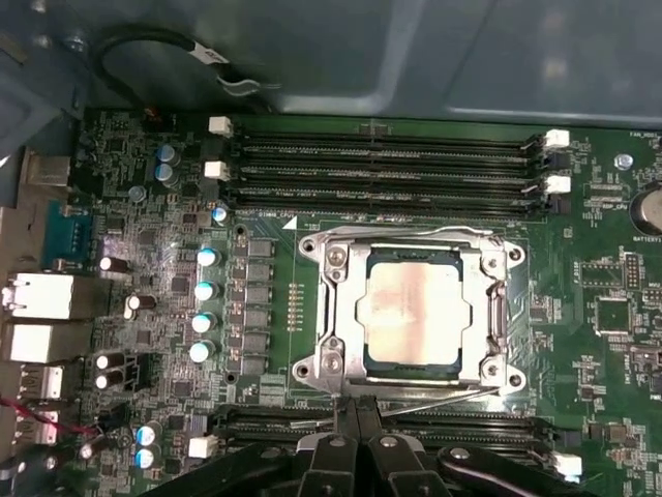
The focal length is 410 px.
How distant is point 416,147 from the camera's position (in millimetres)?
189

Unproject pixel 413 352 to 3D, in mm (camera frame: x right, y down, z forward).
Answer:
(36, 43, 175)

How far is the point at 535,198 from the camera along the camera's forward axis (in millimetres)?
182

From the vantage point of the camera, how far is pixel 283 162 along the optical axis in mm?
189

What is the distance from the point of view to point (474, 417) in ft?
0.581

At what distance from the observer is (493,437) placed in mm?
175

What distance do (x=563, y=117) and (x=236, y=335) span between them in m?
0.180

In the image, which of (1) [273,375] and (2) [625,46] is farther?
(1) [273,375]

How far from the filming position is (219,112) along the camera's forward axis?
0.197 meters

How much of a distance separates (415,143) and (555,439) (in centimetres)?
13.8

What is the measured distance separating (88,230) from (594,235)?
0.234 meters

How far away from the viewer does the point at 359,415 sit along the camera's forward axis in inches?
5.46

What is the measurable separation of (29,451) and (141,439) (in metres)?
0.045

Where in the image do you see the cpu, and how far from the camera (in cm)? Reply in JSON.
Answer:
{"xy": [414, 310], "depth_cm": 17.7}

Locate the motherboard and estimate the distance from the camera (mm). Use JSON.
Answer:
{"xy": [154, 207], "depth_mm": 191}

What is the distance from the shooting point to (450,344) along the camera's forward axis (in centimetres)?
17.5

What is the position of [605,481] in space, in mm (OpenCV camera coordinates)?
(120, 100, 176)

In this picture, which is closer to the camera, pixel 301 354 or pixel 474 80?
pixel 474 80

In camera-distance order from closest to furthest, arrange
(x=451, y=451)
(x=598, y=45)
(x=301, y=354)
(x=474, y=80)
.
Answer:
(x=451, y=451), (x=598, y=45), (x=474, y=80), (x=301, y=354)
